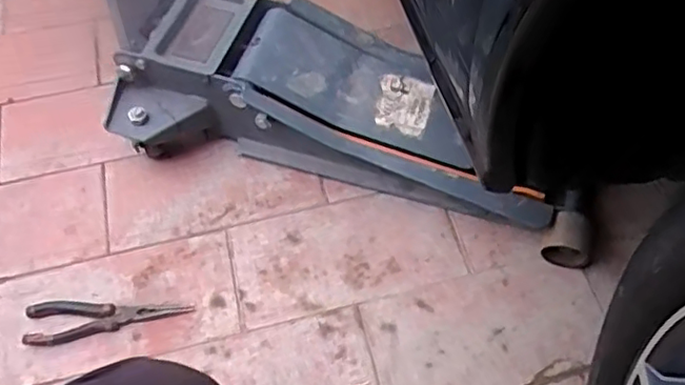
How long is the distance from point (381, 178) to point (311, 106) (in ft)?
0.45

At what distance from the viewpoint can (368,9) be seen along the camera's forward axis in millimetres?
1085

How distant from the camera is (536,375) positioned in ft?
2.51

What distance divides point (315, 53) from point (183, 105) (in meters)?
0.19

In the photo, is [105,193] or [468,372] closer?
[468,372]

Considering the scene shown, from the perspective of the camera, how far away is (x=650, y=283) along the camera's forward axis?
0.48 m

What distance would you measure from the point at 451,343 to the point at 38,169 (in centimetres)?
61.2

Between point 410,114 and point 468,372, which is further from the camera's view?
point 410,114

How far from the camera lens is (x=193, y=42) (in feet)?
2.74

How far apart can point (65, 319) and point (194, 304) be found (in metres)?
0.16

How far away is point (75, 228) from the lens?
2.879 ft

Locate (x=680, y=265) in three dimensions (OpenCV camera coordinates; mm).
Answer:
(232, 50, 432)

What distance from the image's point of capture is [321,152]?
2.824 ft

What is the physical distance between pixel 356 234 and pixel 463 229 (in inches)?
5.67

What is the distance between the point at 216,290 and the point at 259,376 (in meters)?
0.12

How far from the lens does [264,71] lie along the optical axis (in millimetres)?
843

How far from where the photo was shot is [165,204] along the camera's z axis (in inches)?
34.73

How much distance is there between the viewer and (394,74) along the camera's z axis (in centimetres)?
88.0

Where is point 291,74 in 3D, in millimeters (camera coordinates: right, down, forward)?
(-67, -157, 837)

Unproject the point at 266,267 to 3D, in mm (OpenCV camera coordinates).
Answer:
(-99, 98, 839)

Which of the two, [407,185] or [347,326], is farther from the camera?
[407,185]
